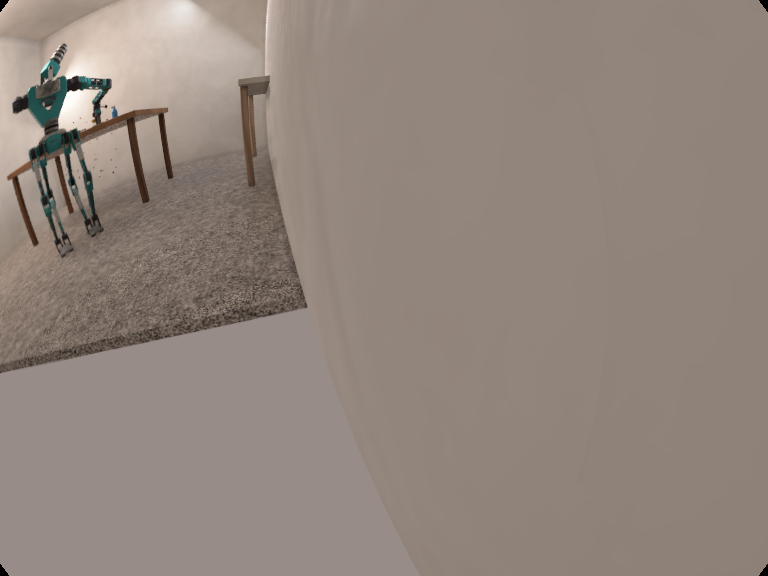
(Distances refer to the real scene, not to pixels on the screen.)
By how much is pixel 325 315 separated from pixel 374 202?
330 mm

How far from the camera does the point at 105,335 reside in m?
0.614

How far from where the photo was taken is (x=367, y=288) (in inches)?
8.10

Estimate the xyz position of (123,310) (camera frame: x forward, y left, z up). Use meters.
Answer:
(0.717, 0.933, -0.081)

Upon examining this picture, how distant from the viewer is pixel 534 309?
0.068 metres

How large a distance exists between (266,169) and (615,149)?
259.7 centimetres

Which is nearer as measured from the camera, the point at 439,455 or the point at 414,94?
the point at 414,94

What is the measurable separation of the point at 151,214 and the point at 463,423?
2155 mm

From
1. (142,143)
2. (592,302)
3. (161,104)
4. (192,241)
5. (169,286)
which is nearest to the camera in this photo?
(592,302)

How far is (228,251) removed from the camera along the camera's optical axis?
104.7 centimetres

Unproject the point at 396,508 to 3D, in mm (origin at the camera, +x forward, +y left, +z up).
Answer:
(301, -17, -294)

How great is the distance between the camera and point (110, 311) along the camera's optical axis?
70.3 centimetres

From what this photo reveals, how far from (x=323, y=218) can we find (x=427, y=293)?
0.741ft

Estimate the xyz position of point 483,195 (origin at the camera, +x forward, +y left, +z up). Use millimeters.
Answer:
(78, -29, 27)

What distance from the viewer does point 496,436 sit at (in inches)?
3.59

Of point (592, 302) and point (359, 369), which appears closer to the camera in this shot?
point (592, 302)

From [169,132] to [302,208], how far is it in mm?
3690

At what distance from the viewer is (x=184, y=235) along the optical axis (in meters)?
1.168

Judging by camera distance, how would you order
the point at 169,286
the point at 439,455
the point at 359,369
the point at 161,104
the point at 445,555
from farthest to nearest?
the point at 161,104 → the point at 169,286 → the point at 359,369 → the point at 445,555 → the point at 439,455

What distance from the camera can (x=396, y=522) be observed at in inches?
13.05

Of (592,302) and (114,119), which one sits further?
(114,119)

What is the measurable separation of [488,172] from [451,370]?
0.264ft

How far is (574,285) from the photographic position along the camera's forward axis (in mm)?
55
